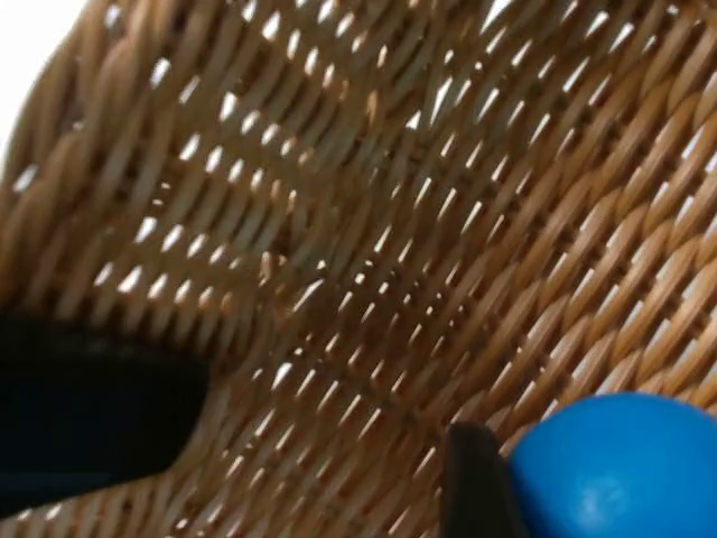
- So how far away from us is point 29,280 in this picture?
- 101 mm.
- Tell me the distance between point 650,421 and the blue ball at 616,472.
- ~10 mm
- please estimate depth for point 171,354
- Approximately 118 mm.
